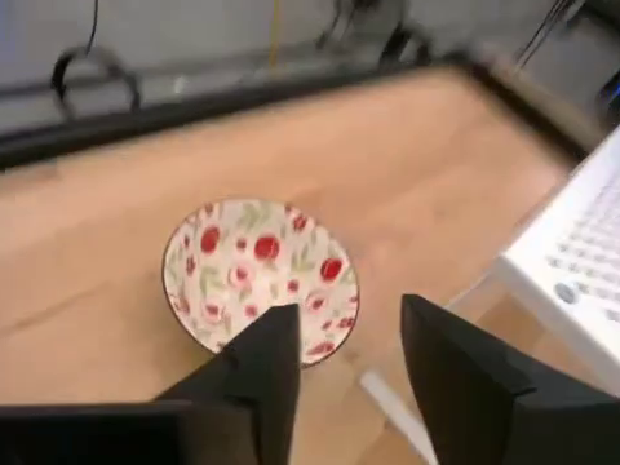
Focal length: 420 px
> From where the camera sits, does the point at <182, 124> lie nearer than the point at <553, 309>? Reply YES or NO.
NO.
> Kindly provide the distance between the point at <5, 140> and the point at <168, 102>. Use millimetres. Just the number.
138
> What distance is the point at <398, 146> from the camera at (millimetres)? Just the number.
505
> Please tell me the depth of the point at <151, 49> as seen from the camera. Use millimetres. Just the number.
1947
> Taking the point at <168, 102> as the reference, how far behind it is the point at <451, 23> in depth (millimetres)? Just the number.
2965
